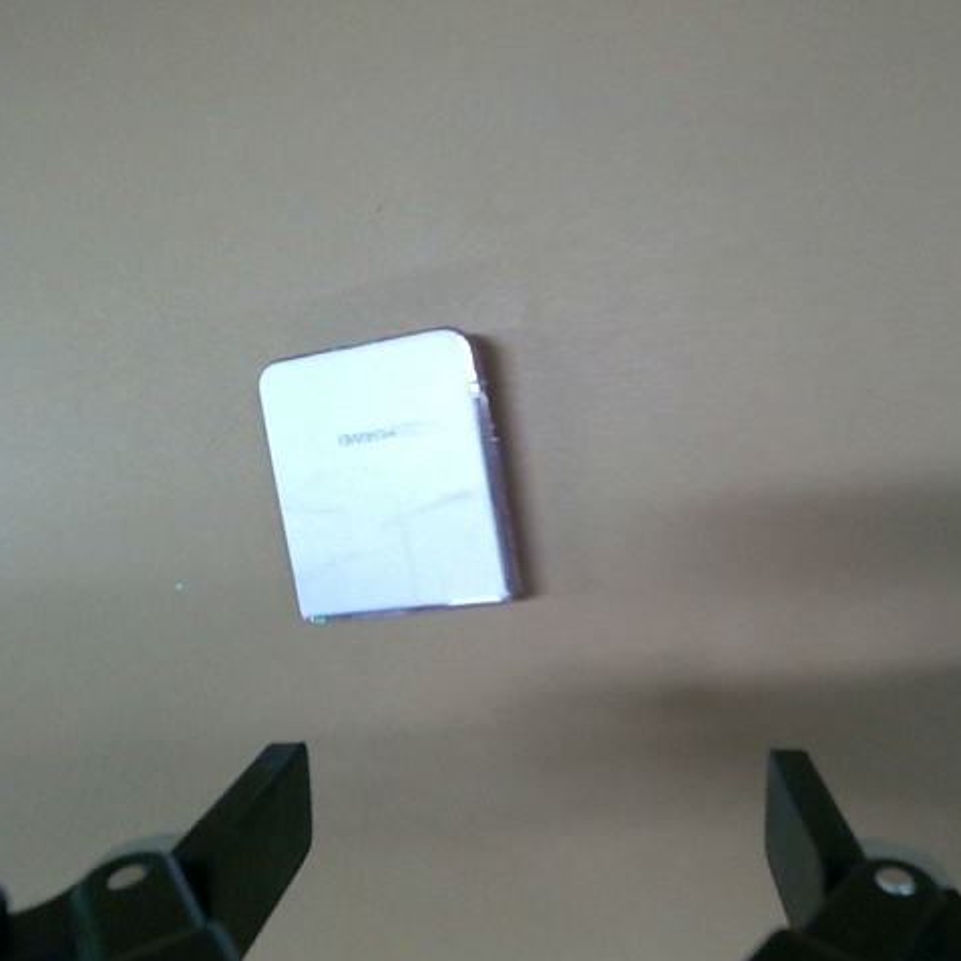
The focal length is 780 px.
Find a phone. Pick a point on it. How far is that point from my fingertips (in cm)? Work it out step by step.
Where the fingertips would meet: at (547, 768), depth ≈ 16.4 cm
Phone: at (380, 431), depth ≈ 24.3 cm
Ahead = object depth − fingertip depth = 24.3 − 16.4 = 7.9 cm
Right of the fingertips ≈ -5.7 cm
Down from the fingertips ≈ -7.7 cm
Straight-line distance = √(ahead² + right² + down²) = √(7.9² + (-5.7)² + (-7.7)²) = 12.4 cm
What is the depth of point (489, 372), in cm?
25.1
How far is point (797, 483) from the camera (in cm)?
23.5
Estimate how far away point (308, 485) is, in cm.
25.1
